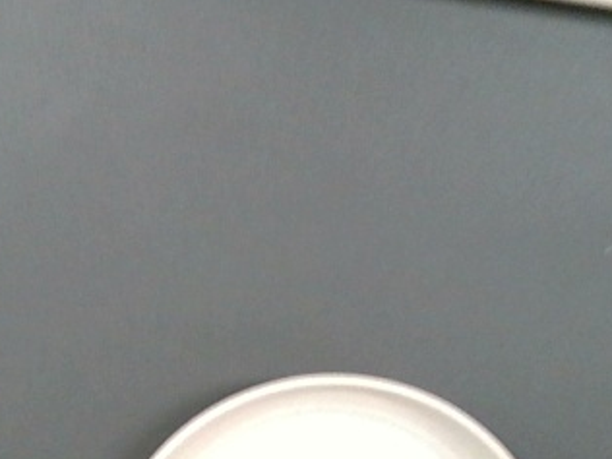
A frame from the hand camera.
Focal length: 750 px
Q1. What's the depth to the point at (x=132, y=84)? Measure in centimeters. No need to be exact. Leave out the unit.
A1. 33

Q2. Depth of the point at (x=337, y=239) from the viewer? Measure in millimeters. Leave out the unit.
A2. 338

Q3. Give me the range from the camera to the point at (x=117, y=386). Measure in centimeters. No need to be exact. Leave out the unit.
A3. 33

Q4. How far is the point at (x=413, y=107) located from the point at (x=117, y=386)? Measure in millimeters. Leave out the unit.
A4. 181

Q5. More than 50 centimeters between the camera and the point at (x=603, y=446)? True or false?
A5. false

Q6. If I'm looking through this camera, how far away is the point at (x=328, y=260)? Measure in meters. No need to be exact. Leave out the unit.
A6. 0.34

